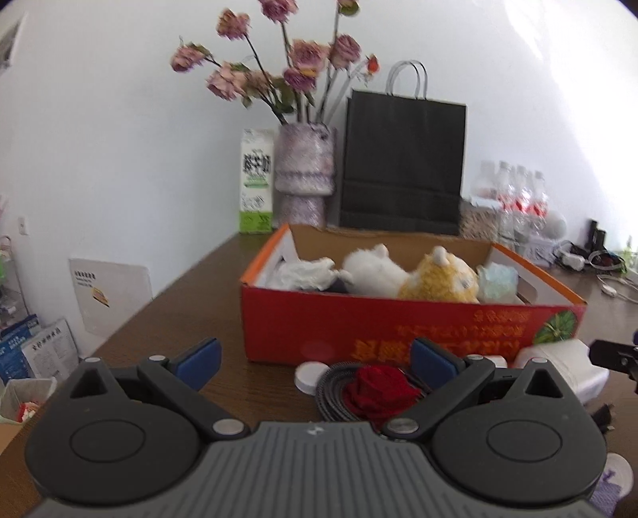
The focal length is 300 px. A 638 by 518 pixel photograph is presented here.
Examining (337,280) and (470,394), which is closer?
(470,394)

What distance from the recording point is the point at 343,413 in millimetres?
151

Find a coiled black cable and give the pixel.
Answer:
[331,394]

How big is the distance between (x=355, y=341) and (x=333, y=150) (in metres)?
0.487

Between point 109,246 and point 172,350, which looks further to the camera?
point 109,246

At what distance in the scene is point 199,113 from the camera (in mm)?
673

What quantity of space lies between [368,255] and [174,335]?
0.209 meters

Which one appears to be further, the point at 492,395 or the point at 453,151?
the point at 453,151

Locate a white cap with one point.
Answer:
[311,374]

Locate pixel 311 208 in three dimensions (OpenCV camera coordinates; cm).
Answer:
(-1.1, -12.5, 63.1)

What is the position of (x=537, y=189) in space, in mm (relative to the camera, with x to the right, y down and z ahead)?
(595, -207, 620)

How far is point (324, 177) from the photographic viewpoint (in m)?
0.601

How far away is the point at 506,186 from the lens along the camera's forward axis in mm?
625

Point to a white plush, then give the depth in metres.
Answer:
[375,271], 0.274 metres

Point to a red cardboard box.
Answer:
(359,324)

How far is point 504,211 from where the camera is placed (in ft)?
1.887

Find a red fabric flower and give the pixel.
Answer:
(379, 388)

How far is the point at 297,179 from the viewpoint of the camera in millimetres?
594

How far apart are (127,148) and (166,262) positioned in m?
0.379

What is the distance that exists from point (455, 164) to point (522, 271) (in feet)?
1.025

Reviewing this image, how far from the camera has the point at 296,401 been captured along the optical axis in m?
0.204

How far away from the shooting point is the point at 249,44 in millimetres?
596

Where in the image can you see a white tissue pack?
[558, 364]
